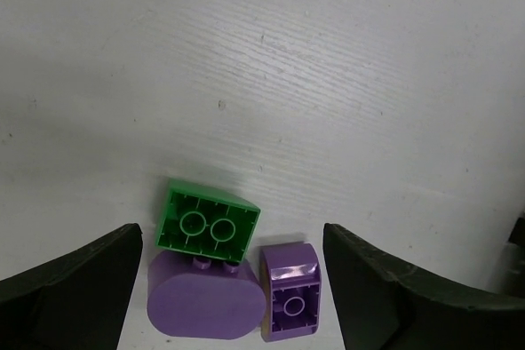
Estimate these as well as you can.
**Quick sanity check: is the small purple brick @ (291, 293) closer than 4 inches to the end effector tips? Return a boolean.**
true

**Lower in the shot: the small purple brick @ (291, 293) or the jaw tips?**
the small purple brick @ (291, 293)

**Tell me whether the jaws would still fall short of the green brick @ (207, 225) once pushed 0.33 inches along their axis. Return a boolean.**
true

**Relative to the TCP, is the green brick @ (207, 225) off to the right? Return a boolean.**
false

